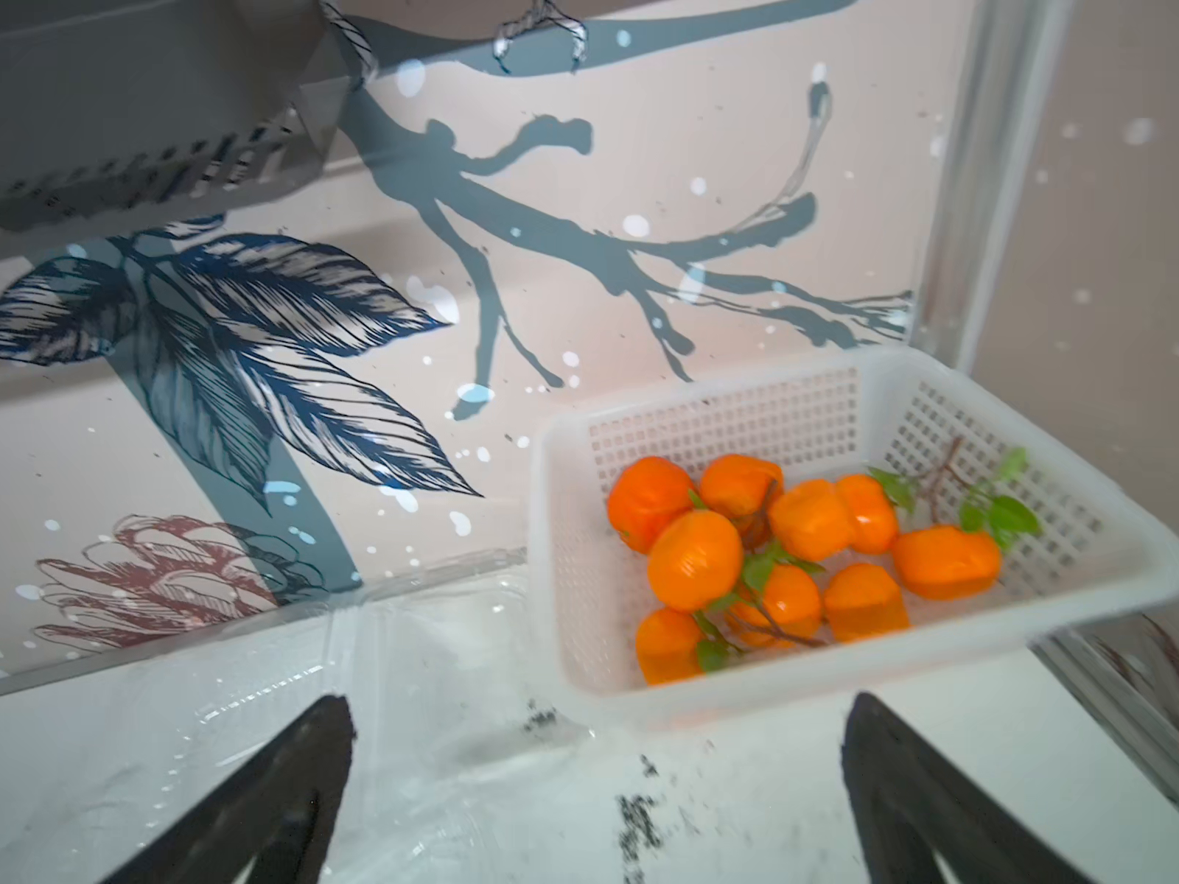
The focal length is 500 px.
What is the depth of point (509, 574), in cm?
46.1
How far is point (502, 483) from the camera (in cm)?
48.1
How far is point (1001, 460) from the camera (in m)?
0.35
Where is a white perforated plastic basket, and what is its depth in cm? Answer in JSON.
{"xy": [838, 412], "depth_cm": 46.6}
